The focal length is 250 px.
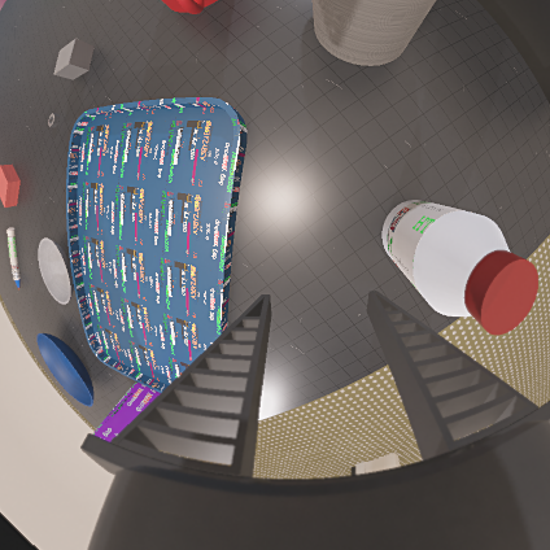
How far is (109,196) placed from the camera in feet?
0.637

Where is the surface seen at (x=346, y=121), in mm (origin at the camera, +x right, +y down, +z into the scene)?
(48, -105, 142)

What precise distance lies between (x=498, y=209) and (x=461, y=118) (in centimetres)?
8.1

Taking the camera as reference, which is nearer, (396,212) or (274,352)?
(396,212)

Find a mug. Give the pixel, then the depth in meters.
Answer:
(367,1), 0.056 meters

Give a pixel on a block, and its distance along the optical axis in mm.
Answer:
(82, 68), 141 mm

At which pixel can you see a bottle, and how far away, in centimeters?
(461,263), 7.6 centimeters

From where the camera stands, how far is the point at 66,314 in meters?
0.283

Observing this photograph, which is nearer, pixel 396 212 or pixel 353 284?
pixel 396 212

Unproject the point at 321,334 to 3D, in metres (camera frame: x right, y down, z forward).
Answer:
(0.038, 0.051, 0.205)

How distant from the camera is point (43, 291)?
0.936 feet

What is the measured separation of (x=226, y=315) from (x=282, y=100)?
17.7 cm

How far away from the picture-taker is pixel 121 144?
0.174m

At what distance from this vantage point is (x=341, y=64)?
12.5 centimetres

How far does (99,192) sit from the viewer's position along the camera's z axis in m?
0.195

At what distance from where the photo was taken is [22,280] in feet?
0.990

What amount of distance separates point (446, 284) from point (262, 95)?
168 mm

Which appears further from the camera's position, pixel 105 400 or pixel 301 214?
pixel 105 400

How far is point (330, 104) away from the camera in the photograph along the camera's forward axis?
0.457ft

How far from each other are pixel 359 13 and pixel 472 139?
0.128m

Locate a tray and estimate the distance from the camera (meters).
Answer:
(153, 230), 0.196 meters

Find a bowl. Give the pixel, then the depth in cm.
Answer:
(56, 270), 25.0 cm
